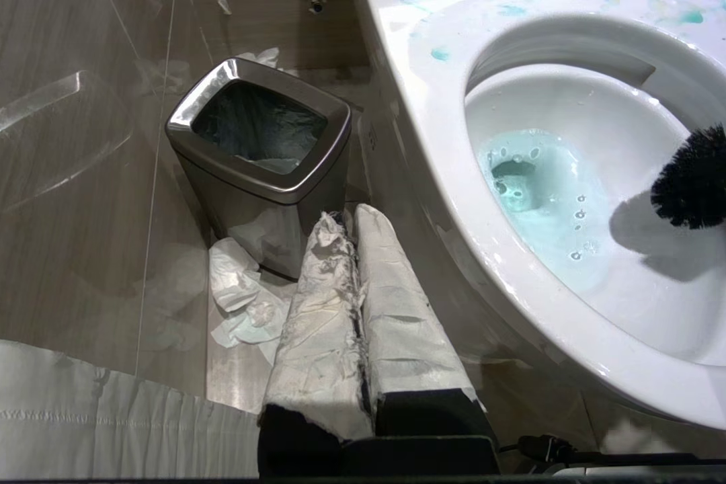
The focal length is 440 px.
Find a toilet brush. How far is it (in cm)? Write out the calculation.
Position in the image: (694, 190)
Opposite edges: (694, 131), (694, 228)
Size in pixels = 228 - 131 = 97 px
Real size ≈ 10.9 cm
Depth = focal length × real size / size in pixels = 440 × 10.9 / 97 = 49.4 cm
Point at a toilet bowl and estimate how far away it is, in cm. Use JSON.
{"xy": [544, 98], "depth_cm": 54.3}
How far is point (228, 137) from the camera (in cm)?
68.7
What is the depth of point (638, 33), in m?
0.476
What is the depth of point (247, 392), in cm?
70.5
